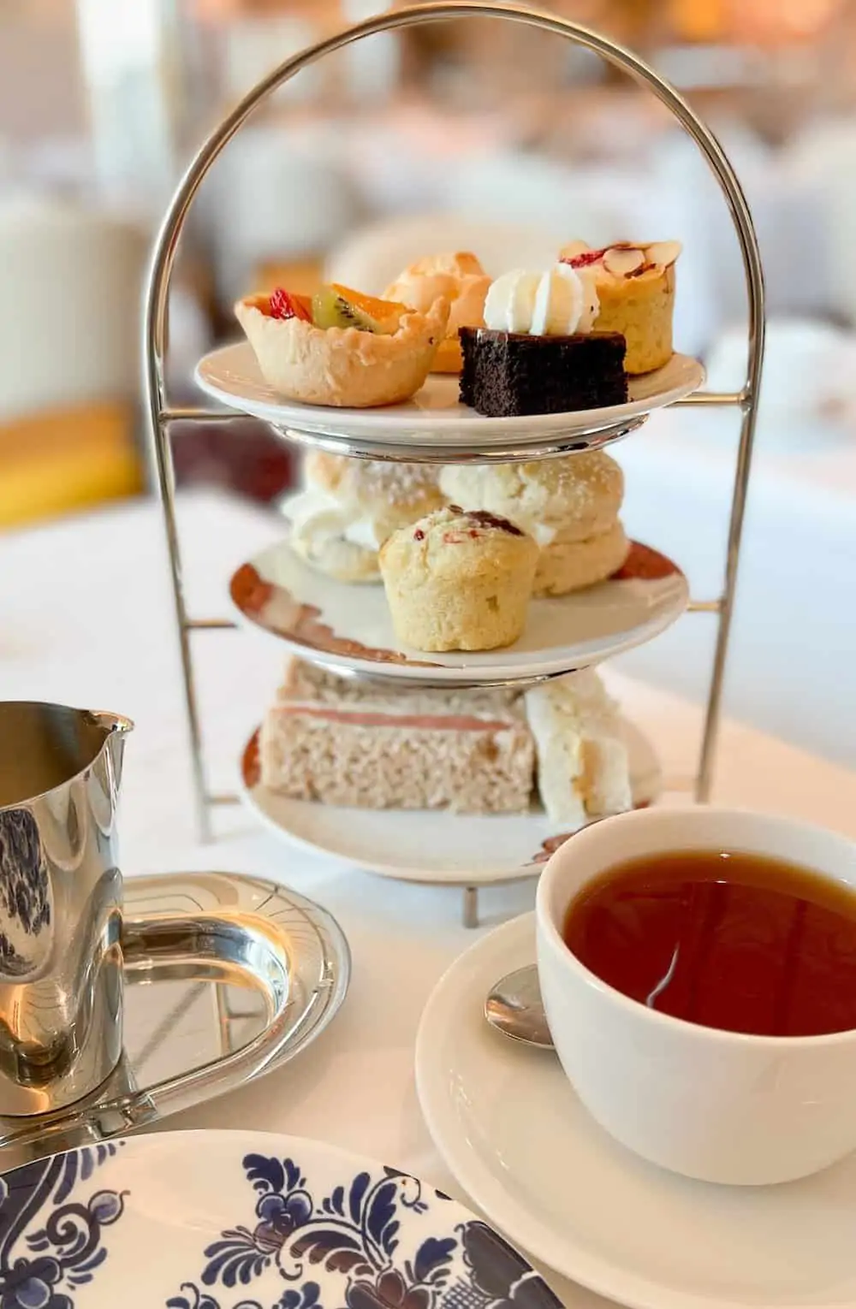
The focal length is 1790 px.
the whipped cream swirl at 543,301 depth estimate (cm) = 61.1
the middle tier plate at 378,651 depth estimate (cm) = 65.3
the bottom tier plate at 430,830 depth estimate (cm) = 68.3
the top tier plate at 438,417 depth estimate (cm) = 60.3
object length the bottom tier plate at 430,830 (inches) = 5.9
